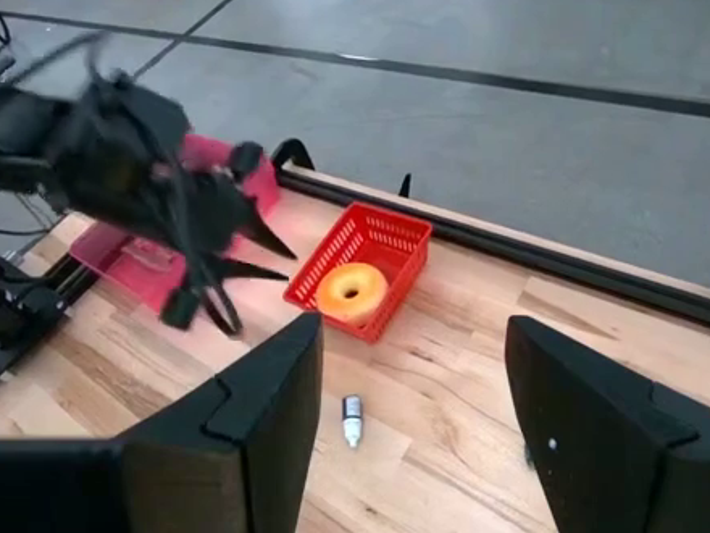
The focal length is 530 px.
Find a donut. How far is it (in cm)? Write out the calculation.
Location: (354, 285)
Opposite edges: (338, 318), (365, 263)
Span in pixels = √((365 − 338)² + (318 − 263)²) = 61 px
Actual span ≈ 7.3 cm
Depth = focal length × actual span ÷ span in pixels = 530 × 7.3 ÷ 61 = 63.4 cm
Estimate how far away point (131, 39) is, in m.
3.618
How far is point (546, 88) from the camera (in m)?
2.123
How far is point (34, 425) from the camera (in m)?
0.624
